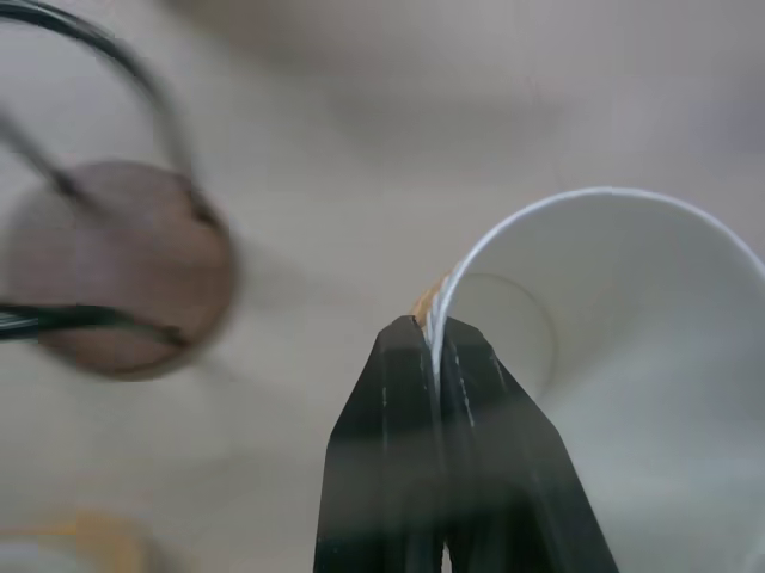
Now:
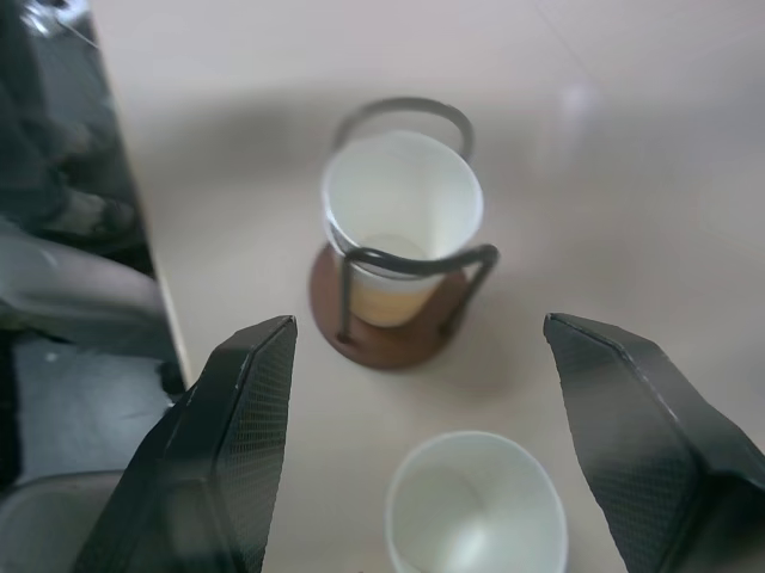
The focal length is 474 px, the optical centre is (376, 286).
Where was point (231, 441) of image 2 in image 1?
on the gripper
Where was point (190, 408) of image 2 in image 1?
on the gripper
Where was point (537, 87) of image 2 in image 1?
[442, 33]
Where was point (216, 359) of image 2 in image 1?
on the gripper
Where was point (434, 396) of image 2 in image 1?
[135, 414]
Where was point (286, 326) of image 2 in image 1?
on the gripper
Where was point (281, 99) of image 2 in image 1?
out of view
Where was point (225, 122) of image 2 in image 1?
out of view
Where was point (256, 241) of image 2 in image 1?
out of view
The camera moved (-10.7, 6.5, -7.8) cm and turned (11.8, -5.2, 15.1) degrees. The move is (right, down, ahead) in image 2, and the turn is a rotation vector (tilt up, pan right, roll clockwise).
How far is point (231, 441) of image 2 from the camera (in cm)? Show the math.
In image 1: it moves with the camera, so can't triangulate
Estimated depth ≈ 6.3 cm
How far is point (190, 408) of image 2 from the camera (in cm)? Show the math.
In image 1: it moves with the camera, so can't triangulate
Estimated depth ≈ 6.6 cm
